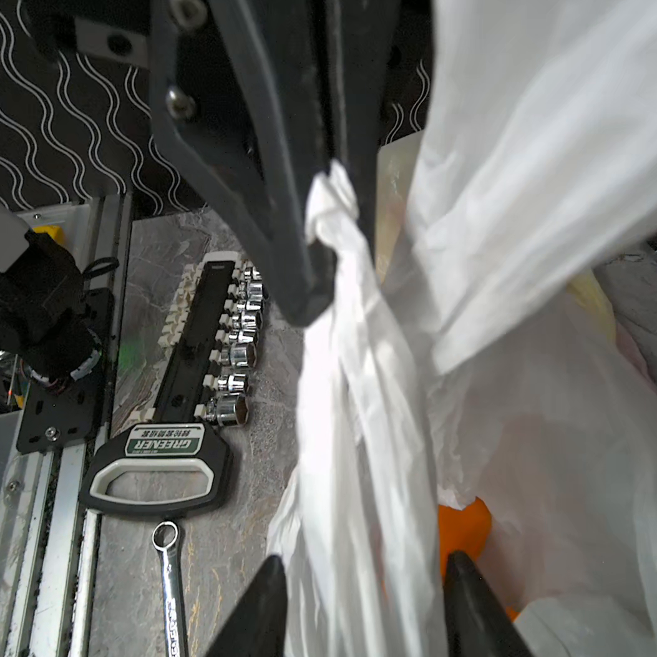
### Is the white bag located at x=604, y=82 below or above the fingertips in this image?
above

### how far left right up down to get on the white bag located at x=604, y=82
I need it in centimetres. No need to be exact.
right by 3, then up by 9

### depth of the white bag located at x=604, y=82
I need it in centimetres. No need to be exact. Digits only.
5

